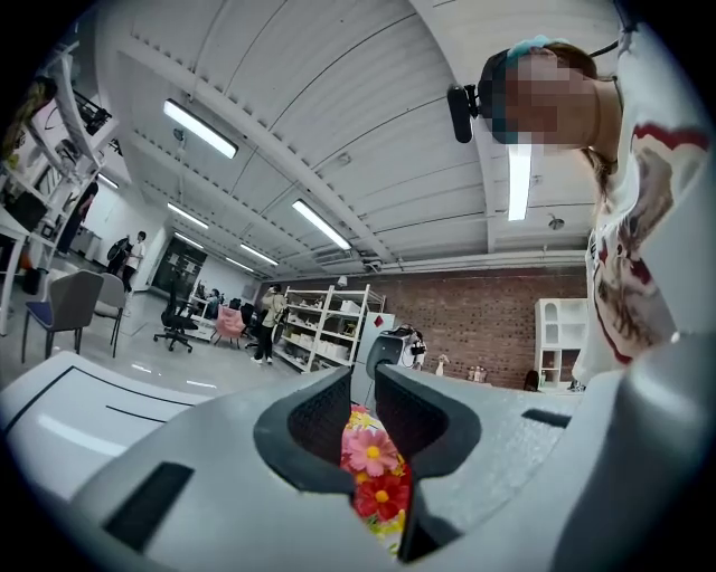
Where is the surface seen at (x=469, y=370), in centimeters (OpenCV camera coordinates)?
(169.8, 135.2, 220.0)

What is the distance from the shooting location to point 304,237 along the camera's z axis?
398.2 cm

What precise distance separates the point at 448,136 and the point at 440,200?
90.5cm

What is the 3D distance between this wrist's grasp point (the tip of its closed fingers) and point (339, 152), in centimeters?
235.0

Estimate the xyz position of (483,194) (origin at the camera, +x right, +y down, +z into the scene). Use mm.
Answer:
(1592, -1148, 1747)

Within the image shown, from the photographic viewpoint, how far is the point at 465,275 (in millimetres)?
2819

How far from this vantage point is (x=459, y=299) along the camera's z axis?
2.740 meters

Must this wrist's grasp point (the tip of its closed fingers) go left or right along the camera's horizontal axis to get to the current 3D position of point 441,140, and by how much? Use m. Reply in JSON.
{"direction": "right", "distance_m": 0.828}

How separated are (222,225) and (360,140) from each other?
15.744 ft

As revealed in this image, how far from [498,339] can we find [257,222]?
5251 millimetres

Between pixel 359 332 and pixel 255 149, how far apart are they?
3.470 metres

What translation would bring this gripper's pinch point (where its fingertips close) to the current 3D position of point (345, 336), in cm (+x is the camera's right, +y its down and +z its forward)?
(-28.7, 94.3, 296.9)

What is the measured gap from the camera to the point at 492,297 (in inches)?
94.63

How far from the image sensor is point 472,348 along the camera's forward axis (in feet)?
7.590

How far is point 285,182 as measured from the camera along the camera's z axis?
237.7 cm

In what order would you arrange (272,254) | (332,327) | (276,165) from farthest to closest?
1. (272,254)
2. (332,327)
3. (276,165)

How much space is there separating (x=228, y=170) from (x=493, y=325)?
5.153m

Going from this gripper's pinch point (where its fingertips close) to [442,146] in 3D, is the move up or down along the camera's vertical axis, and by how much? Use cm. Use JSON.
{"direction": "up", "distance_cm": 150.7}

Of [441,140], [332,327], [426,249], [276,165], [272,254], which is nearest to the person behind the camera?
[441,140]

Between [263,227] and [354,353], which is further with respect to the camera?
[263,227]

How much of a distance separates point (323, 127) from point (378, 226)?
1825 mm

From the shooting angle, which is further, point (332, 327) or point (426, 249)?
point (332, 327)

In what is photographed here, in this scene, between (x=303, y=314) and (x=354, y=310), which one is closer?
(x=354, y=310)

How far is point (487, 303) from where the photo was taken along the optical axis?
2.431 m

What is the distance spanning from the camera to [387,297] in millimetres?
3656

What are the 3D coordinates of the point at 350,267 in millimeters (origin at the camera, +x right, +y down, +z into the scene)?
(-235, -411, 4233)

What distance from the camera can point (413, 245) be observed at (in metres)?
3.242
